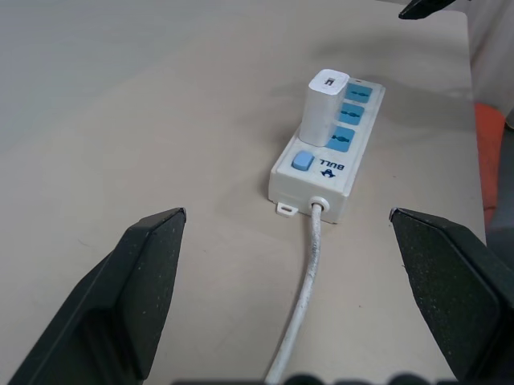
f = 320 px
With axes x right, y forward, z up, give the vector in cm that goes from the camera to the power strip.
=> [3.9, 21.6, 1.5]
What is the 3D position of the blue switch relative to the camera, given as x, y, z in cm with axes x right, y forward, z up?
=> [3.2, 21.8, 2.4]
